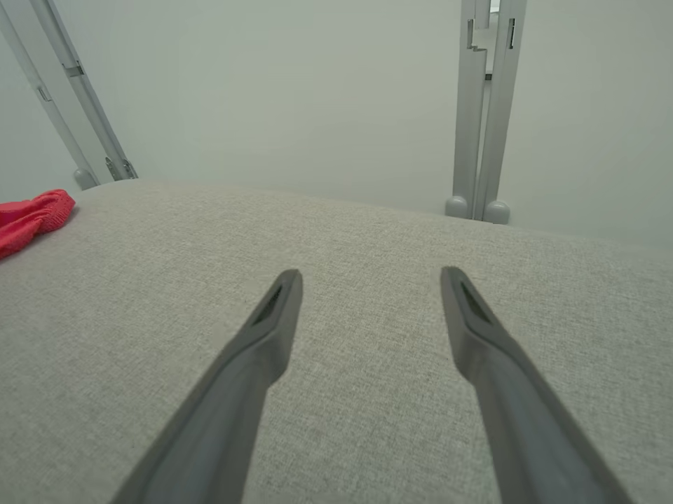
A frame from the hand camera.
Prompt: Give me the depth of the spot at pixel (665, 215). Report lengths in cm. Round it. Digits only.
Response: 44

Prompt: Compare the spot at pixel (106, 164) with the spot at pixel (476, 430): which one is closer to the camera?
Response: spot at pixel (476, 430)

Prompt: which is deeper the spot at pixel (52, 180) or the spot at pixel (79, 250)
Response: spot at pixel (52, 180)

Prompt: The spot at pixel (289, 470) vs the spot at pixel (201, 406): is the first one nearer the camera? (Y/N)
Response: N

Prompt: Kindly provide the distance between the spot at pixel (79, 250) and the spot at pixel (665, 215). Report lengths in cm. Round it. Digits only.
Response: 72

